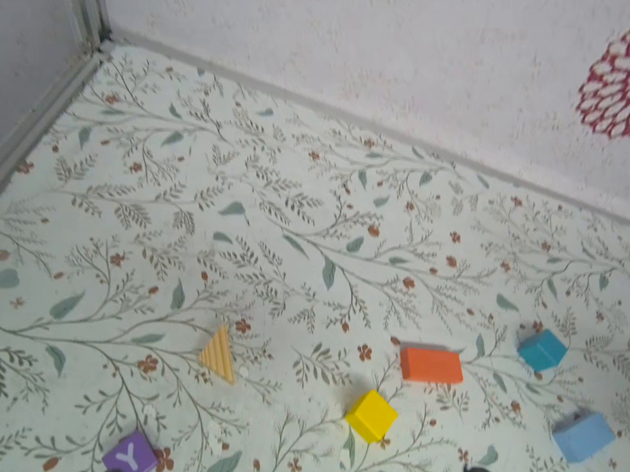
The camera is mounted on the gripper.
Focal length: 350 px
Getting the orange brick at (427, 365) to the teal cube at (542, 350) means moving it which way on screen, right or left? right
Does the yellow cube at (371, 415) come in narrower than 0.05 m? yes
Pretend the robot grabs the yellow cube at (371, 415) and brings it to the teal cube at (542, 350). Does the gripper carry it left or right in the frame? right
